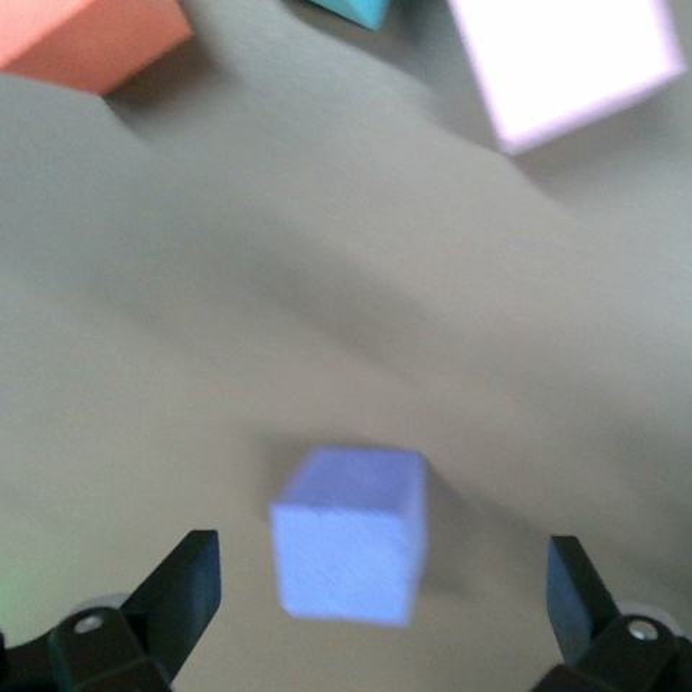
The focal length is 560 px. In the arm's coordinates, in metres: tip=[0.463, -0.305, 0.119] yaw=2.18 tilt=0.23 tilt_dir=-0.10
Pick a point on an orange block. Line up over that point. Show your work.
Orange block: at (78, 38)
Where the gripper would land: (436, 409)
Offset right in the picture: about -0.136 m
Offset up in the picture: about 0.170 m
Picture right, in the arm's axes = (cos(yaw), sin(yaw)) = (cos(2.18), sin(2.18)) = (-0.572, 0.820)
Picture up, in the arm's axes = (-sin(yaw), cos(yaw)) = (-0.820, -0.572)
Move = offset right * picture right + offset up * picture up = -0.136 * (-0.572, 0.820) + 0.170 * (-0.820, -0.572) = (-0.062, -0.209) m
Goal = tip + move = (0.463, -0.305) + (-0.062, -0.209) = (0.401, -0.514) m
Length of the move = sqrt((-0.062)^2 + (-0.209)^2) = 0.218 m
Lined up before the move (within 0.02 m)? 0.218 >= 0.02, so no
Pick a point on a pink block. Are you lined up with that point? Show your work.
Pink block: at (568, 58)
Where the gripper would land: (436, 409)
Offset right in the picture: about 0.053 m
Offset up in the picture: about 0.149 m
Picture right, in the arm's axes = (cos(yaw), sin(yaw)) = (cos(2.18), sin(2.18)) = (-0.572, 0.820)
Picture up, in the arm's axes = (-sin(yaw), cos(yaw)) = (-0.820, -0.572)
Move = offset right * picture right + offset up * picture up = 0.053 * (-0.572, 0.820) + 0.149 * (-0.820, -0.572) = (-0.152, -0.042) m
Goal = tip + move = (0.463, -0.305) + (-0.152, -0.042) = (0.311, -0.347) m
Length of the move = sqrt((-0.152)^2 + (-0.042)^2) = 0.158 m
Lined up (within 0.02 m)? 0.158 >= 0.02, so no
